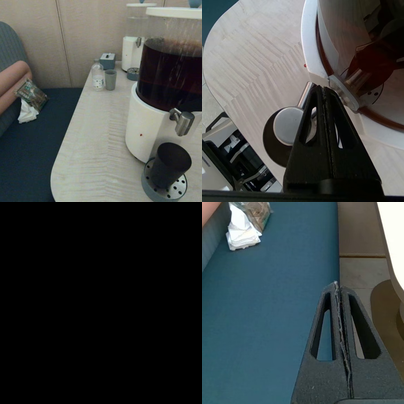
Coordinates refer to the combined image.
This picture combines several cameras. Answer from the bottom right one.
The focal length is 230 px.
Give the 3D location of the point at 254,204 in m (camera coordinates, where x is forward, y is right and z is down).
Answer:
(1.092, -0.231, -0.471)

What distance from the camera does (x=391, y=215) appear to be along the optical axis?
1.685ft

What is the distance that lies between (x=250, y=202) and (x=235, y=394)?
857 millimetres

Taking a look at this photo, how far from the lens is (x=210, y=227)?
1.023m

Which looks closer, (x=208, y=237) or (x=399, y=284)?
(x=399, y=284)

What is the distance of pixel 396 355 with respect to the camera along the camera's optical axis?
1.163 meters

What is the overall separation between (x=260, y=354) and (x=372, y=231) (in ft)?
4.159

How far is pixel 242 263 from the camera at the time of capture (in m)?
0.969

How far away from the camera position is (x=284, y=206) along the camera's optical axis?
1.306 m

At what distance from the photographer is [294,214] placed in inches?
48.54

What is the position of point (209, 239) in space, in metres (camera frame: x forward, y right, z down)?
(1.022, -0.413, -0.283)

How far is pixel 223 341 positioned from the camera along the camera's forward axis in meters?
0.711

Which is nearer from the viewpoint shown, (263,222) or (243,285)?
(243,285)

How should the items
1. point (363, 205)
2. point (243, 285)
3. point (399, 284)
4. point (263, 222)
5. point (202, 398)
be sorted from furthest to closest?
point (363, 205) > point (263, 222) > point (243, 285) > point (202, 398) > point (399, 284)

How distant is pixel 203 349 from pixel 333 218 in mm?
892

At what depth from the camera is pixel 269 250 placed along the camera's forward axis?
3.338ft

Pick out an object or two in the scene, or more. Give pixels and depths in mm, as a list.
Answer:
- blue sofa seat (238, 319): 765 mm

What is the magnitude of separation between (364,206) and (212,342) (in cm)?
125.5
